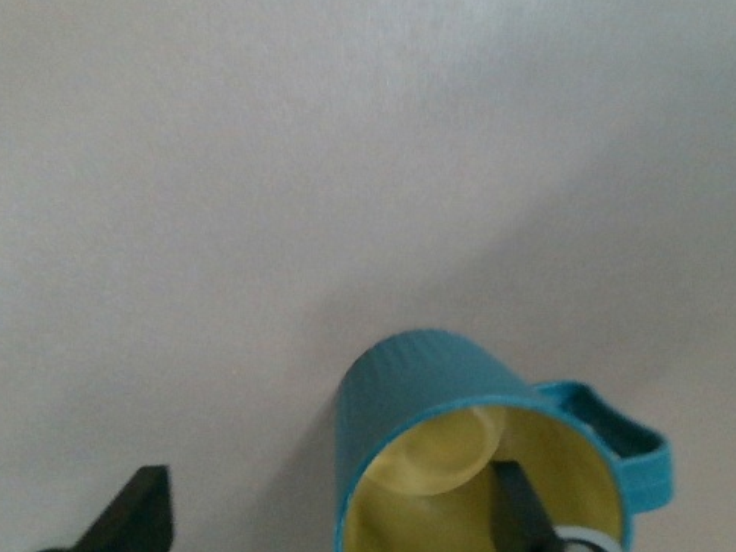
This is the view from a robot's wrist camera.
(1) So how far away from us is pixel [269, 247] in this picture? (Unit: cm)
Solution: ~24.0 cm
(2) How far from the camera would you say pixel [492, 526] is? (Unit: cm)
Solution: ~14.6 cm
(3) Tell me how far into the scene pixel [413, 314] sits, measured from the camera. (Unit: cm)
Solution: ~24.8 cm
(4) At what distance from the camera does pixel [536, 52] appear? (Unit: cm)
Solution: ~23.8 cm
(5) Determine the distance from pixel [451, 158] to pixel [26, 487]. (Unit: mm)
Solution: ~221 mm
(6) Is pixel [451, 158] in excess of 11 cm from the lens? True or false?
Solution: True
